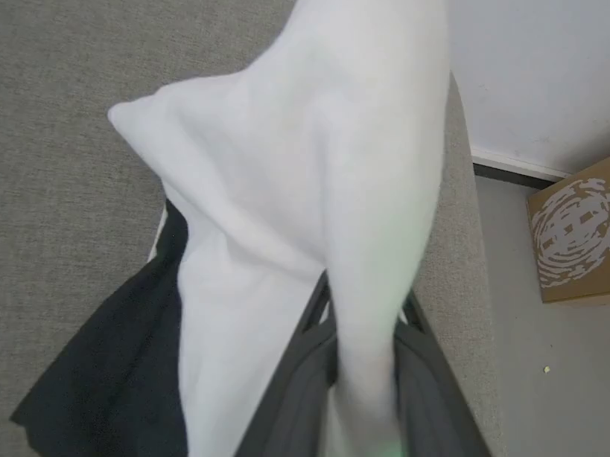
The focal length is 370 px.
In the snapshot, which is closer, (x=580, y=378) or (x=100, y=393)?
(x=100, y=393)

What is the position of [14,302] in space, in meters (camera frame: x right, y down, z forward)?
(-0.128, 0.033, 0.180)

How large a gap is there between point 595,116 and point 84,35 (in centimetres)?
72.2

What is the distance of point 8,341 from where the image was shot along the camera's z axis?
0.572 ft

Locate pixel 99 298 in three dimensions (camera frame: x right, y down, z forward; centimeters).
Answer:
(-9.6, 3.3, 18.9)

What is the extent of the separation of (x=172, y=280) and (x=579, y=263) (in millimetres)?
729

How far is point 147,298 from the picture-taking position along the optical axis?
0.184m

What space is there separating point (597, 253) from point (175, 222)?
28.02 inches

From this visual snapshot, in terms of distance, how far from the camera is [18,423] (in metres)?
0.163

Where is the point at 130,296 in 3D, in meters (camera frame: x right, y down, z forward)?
(-0.079, 0.031, 0.182)

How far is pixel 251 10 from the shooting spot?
11.47 inches

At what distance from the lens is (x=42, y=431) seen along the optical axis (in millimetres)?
162

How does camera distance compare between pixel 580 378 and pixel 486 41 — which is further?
pixel 580 378

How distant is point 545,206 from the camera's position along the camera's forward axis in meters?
0.715

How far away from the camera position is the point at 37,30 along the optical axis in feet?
0.759

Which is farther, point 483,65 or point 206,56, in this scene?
point 483,65

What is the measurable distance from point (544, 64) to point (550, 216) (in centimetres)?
35.2

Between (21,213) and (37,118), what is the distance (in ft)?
0.179

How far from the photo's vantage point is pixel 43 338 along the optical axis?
17.8 cm

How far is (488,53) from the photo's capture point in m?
0.474

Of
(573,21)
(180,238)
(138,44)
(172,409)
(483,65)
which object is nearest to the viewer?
(172,409)

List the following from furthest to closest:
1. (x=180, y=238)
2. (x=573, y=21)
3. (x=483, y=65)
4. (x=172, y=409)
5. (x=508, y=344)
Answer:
(x=508, y=344) → (x=483, y=65) → (x=573, y=21) → (x=180, y=238) → (x=172, y=409)

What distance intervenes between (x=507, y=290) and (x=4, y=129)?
2.469ft
